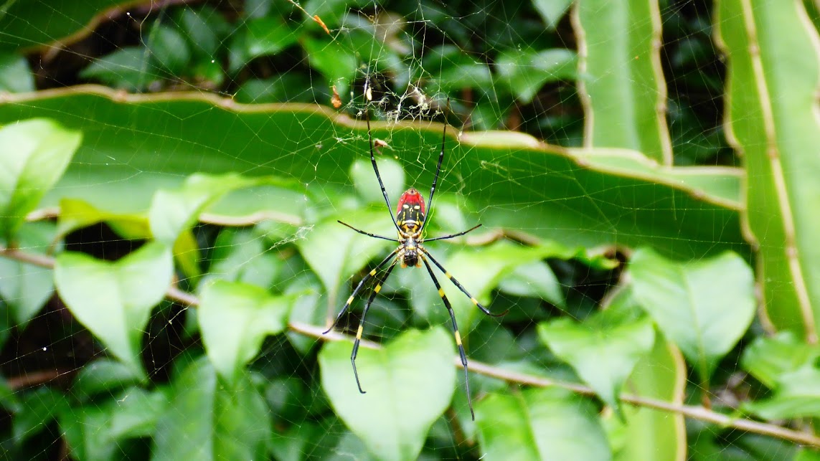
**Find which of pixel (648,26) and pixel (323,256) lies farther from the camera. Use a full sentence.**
Of pixel (648,26) and pixel (323,256), the one sitting further away is pixel (648,26).

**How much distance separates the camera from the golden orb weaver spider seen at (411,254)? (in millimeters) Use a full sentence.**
Seen from the camera, the golden orb weaver spider seen at (411,254) lies at a depth of 179 mm.

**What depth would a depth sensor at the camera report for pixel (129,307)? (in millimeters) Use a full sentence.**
Pixel (129,307) has a depth from the camera of 117 mm.

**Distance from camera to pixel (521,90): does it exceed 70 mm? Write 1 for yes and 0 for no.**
1

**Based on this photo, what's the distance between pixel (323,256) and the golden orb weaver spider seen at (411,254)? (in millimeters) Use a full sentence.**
The distance separating pixel (323,256) and the golden orb weaver spider seen at (411,254) is roughly 48 mm.

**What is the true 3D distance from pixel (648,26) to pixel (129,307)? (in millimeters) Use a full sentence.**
distance from pixel (648,26) to pixel (129,307) is roughly 149 mm

